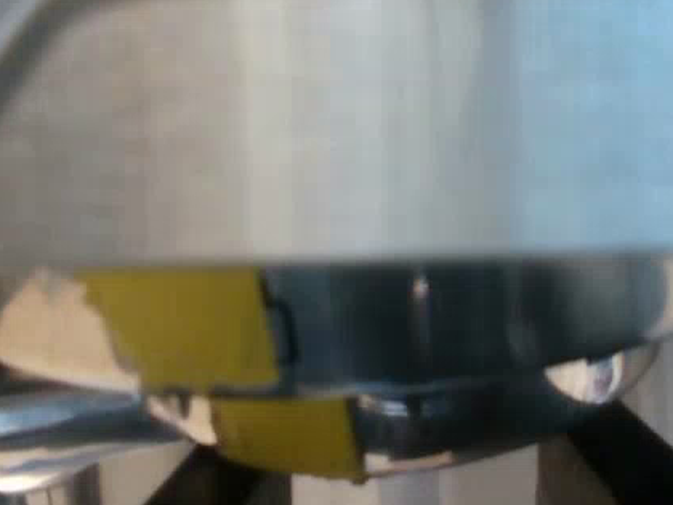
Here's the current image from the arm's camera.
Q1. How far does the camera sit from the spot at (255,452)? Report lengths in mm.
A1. It's 86 mm away.

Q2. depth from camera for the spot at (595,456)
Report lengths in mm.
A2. 87 mm from the camera.

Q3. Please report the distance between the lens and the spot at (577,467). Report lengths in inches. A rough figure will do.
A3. Its depth is about 4 in.

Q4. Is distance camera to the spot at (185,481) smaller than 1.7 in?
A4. No.

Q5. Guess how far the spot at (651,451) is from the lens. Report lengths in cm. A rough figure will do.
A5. 9 cm or so.

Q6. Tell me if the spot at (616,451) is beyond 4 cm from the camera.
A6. Yes.

